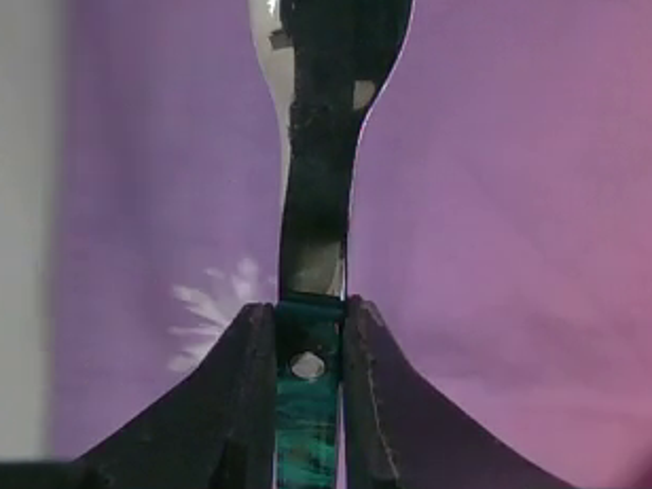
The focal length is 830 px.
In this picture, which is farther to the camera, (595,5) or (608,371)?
(608,371)

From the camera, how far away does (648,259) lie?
10.11 inches

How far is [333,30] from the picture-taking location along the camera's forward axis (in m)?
0.114

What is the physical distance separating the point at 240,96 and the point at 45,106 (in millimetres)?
49

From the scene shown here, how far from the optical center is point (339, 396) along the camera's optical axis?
0.131 metres

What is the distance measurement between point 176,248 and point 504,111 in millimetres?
98

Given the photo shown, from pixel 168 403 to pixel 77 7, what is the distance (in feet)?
0.433

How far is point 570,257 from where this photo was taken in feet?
0.825

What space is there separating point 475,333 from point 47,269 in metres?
0.127

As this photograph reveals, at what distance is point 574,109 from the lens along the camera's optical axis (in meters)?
0.232

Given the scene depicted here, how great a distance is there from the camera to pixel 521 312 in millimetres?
256

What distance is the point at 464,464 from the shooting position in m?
0.078

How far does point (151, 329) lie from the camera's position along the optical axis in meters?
0.234

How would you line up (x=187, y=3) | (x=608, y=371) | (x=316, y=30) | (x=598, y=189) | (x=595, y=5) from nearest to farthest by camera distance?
(x=316, y=30) → (x=187, y=3) → (x=595, y=5) → (x=598, y=189) → (x=608, y=371)

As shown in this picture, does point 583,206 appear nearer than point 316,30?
No

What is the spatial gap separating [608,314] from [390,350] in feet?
0.542

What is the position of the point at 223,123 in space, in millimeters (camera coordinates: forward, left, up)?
(215, 27, 32)

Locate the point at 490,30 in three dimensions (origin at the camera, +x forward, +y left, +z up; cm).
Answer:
(21.9, -4.3, 5.7)

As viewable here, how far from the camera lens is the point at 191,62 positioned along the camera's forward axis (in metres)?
0.207

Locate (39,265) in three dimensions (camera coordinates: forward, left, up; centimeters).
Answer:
(22.2, 7.8, -0.6)

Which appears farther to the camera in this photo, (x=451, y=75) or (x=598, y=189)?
(x=598, y=189)

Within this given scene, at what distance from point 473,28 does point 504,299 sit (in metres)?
0.083

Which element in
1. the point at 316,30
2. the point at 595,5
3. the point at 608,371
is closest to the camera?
the point at 316,30
